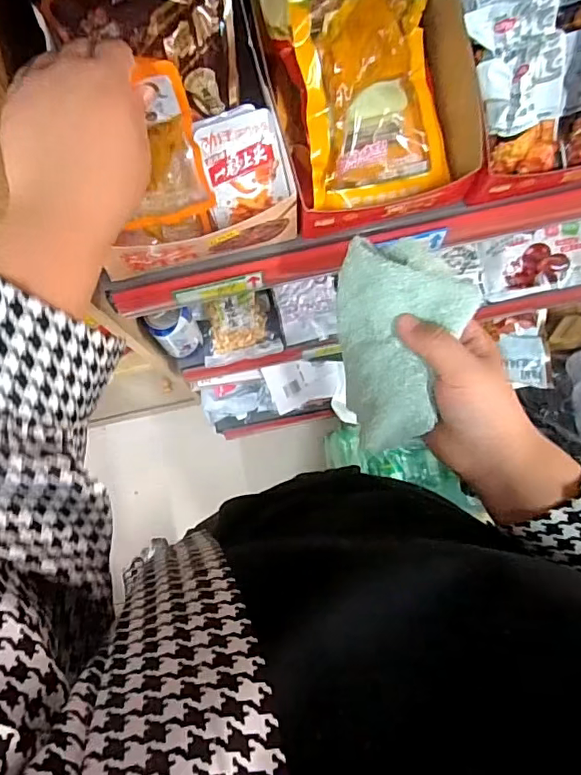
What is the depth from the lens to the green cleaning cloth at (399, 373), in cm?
37.7
